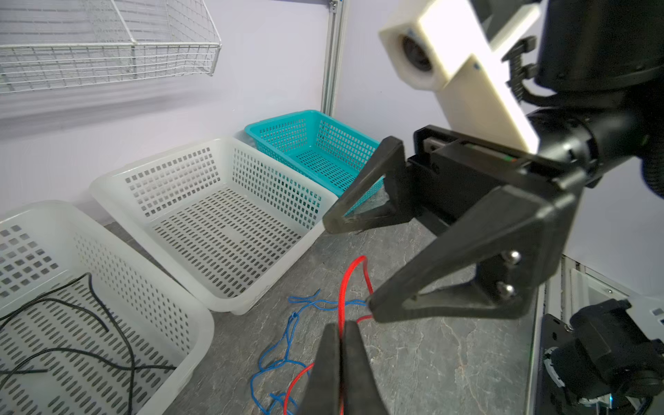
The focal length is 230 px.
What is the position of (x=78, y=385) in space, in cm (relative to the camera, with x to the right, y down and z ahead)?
(-30.4, 19.9, 27.5)

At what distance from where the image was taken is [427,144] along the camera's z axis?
0.548ft

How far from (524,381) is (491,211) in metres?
0.42

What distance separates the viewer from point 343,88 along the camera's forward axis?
30.41 inches

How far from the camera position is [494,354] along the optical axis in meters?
0.38

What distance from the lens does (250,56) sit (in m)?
0.56

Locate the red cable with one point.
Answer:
[344, 280]

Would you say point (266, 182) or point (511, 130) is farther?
point (266, 182)

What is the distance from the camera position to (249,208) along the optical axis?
1.713ft

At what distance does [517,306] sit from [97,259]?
0.48 m

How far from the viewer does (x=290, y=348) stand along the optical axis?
34.1cm

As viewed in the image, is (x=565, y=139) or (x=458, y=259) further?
(x=565, y=139)

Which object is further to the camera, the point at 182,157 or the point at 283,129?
the point at 283,129

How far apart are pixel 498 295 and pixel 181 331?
1.096ft

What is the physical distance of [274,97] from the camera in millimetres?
663

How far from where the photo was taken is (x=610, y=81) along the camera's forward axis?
11.7 cm

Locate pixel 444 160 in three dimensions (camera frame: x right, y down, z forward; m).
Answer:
(0.062, -0.023, 0.135)

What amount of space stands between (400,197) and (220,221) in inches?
16.56
